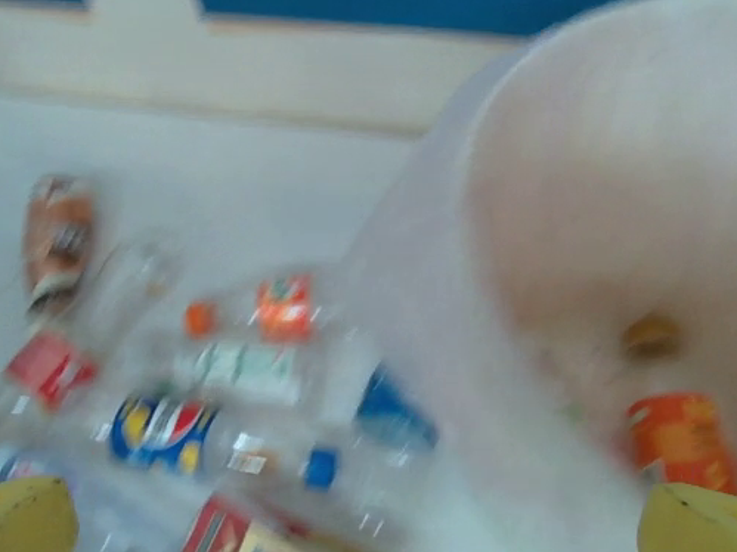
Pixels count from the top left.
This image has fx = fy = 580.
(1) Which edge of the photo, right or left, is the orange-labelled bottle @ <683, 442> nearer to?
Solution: Right
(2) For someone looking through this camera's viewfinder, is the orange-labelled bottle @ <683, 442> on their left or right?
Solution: Right
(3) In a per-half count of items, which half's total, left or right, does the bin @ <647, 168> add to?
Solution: Right
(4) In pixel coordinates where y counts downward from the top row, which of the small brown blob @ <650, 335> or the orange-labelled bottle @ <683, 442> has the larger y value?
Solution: The orange-labelled bottle
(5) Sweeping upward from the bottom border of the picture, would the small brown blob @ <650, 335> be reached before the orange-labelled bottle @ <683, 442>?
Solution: No
